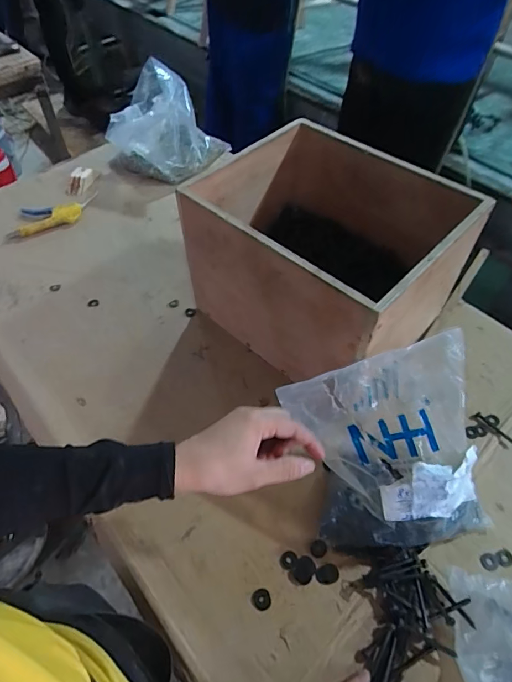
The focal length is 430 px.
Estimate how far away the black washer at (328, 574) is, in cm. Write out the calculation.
Endpoints: (315, 574), (339, 574)
Physical size: about 2.8 cm
Size in the image = 339 - 315 = 24 px
Depth = focal length * physical size / size in the image = 430 * 2.8 / 24 = 50.2 cm
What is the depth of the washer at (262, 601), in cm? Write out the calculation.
Endpoints: (261, 588), (261, 611)
Physical size: about 2.6 cm
Size in the image = 611 - 588 = 23 px
Depth = focal length * physical size / size in the image = 430 * 2.6 / 23 = 48.6 cm
